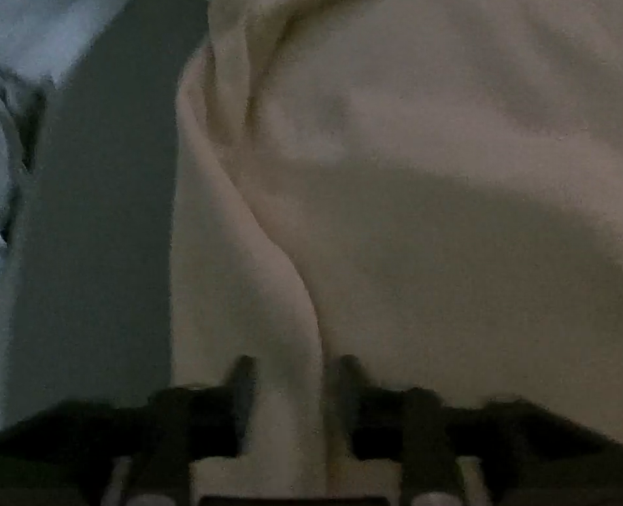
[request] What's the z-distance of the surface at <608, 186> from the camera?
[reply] Approximately 130 mm.
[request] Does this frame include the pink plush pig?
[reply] No.
